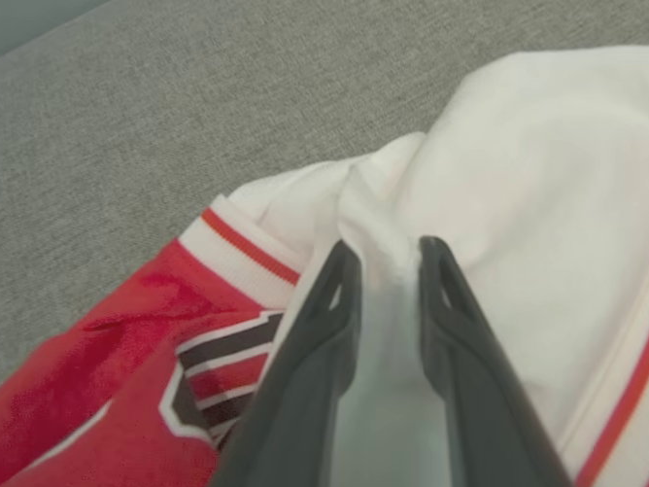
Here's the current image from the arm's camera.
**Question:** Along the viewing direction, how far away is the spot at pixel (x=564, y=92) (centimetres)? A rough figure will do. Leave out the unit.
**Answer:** 11

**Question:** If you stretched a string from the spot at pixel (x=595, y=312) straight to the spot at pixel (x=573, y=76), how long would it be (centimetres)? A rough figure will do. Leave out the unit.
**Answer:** 6

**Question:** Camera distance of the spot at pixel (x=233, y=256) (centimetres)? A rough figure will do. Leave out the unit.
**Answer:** 13

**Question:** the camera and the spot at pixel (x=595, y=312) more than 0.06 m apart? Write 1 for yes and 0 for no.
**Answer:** 1

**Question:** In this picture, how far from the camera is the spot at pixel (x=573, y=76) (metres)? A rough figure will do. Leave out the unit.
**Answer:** 0.11

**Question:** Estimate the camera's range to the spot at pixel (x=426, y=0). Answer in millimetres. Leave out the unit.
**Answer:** 169

